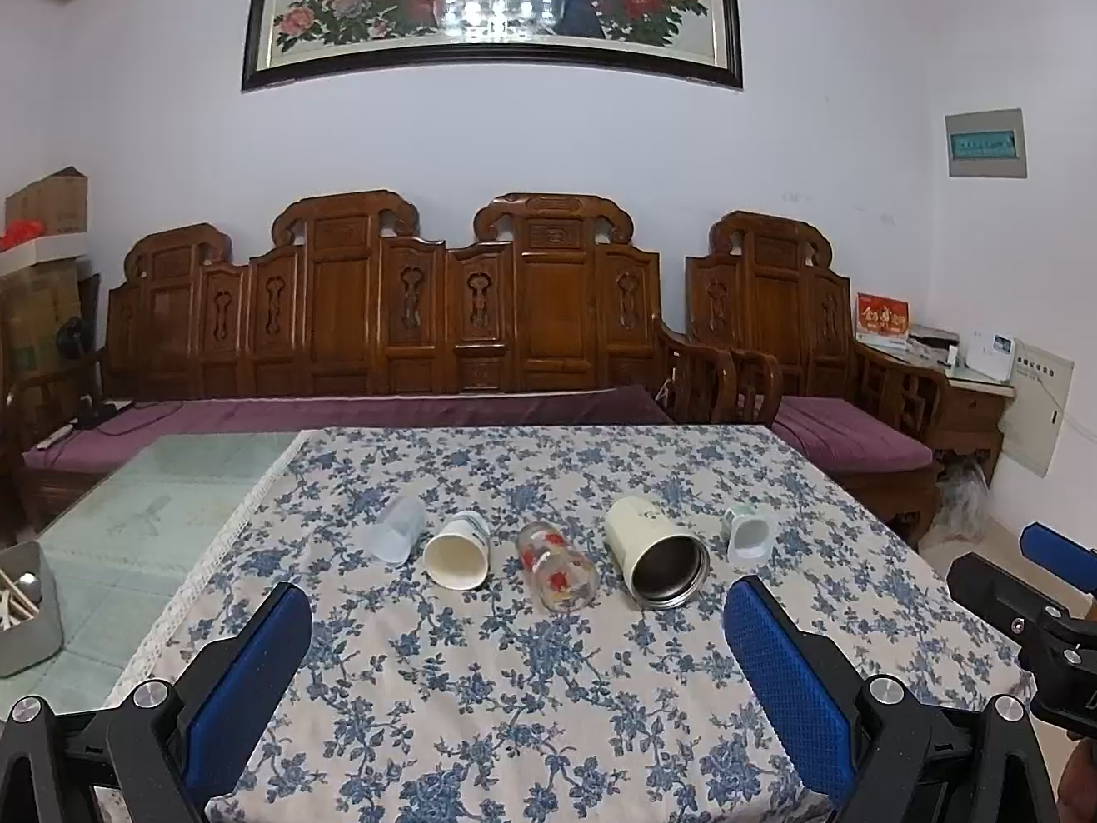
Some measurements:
The small pale cup seen at (745, 532) is placed, relative to the white paper cup seen at (457, 551), to the right in this shot.
Carrying the frosted plastic cup seen at (396, 530) to the small pale cup seen at (745, 532) means a horizontal move to the right in the frame.
